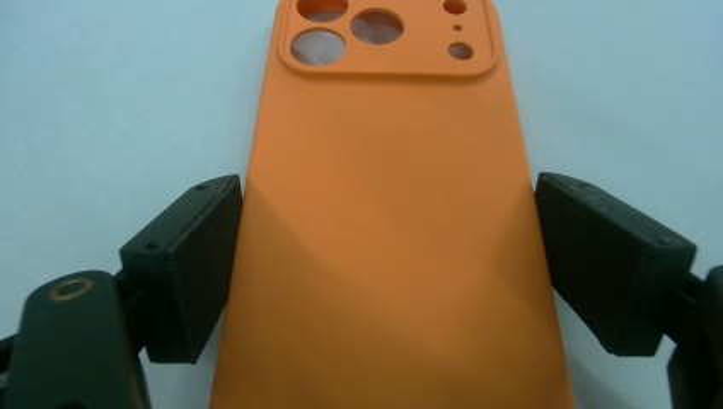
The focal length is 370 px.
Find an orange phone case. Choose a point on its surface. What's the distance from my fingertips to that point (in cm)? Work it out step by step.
Where the fingertips would meet: at (390, 225), depth ≈ 11.2 cm
Orange phone case: at (389, 311), depth ≈ 7.4 cm
Forward = object depth − fingertip depth = 7.4 − 11.2 = -3.8 cm
Right of the fingertips ≈ -0.3 cm
Down from the fingertips ≈ 1.5 cm
Total distance = √(forward² + right² + down²) = √((-3.8)² + (-0.3)² + 1.5²) = 4.1 cm
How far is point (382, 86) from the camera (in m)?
0.098
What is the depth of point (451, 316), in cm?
7.4
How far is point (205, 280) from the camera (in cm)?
6.9
